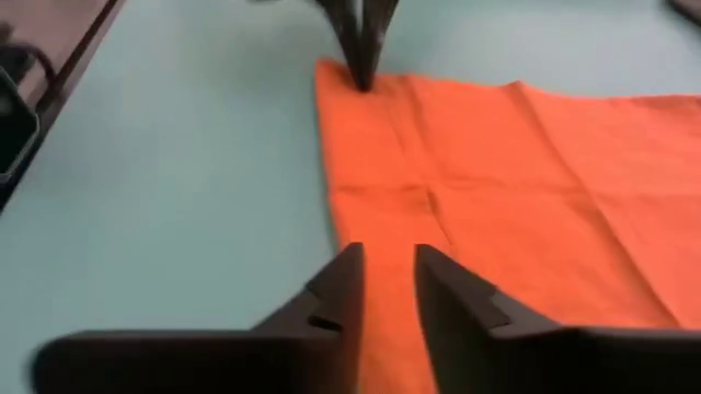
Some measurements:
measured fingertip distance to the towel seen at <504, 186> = 14.2 cm.
